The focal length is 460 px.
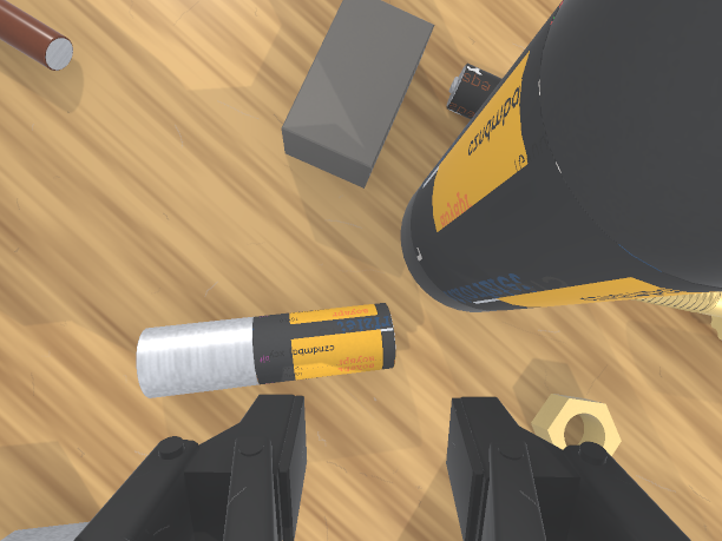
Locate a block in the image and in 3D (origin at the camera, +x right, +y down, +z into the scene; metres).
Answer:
[355, 87], at (-0.002, -0.050, 0.126)

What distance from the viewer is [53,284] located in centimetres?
13.0

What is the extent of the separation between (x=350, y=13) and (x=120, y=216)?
0.088m

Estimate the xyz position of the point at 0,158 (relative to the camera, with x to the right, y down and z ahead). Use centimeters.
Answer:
(-10.5, -3.2, 13.2)

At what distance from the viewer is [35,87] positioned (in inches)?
5.35

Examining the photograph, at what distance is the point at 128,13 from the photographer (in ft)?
0.465

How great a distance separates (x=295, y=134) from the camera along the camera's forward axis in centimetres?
12.4

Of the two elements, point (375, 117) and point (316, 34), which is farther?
point (316, 34)

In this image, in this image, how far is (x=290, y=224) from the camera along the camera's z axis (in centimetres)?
13.9

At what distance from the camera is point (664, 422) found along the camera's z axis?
0.472 ft

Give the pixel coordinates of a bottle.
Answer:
(592,162)

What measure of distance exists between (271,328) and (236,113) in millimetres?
69

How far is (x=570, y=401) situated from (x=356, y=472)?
0.064m

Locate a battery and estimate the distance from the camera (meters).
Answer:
(264, 349), 0.116 meters

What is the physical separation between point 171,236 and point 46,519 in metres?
0.082

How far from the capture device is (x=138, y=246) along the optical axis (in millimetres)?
133

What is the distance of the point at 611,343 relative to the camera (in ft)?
0.477

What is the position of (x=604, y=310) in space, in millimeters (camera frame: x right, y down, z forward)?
(77, 13, 146)

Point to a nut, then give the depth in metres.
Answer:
[592,421], 0.136 metres

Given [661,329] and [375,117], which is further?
[661,329]
